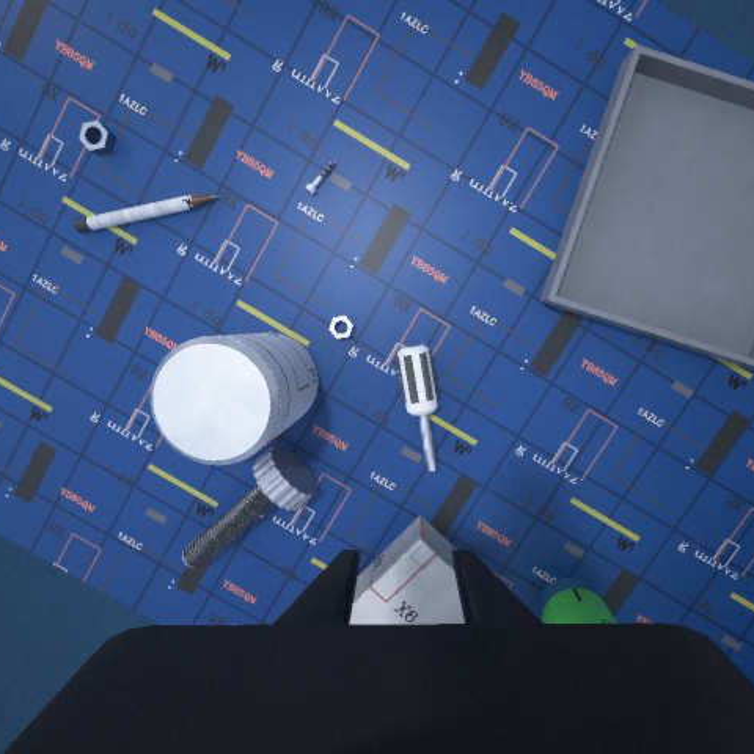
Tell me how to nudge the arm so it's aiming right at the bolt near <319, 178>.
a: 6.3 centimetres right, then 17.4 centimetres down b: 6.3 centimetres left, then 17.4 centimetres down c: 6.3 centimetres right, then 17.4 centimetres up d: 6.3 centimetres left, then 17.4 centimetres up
d
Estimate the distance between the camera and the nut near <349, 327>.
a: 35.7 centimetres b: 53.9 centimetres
a
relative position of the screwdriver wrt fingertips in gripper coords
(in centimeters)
1.1 centimetres right, then 1.7 centimetres up, then 20.2 centimetres forward
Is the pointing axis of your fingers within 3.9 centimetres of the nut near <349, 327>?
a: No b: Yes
a
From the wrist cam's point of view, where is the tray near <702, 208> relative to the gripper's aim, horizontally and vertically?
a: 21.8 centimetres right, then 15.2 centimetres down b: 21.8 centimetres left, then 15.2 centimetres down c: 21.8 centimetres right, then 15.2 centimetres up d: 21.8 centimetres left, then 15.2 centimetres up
c
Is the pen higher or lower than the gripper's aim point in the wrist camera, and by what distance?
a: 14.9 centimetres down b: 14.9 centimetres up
b
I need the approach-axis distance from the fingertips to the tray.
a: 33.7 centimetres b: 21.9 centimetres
b
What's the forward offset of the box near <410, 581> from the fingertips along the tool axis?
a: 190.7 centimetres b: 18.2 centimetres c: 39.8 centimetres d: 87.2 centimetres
b
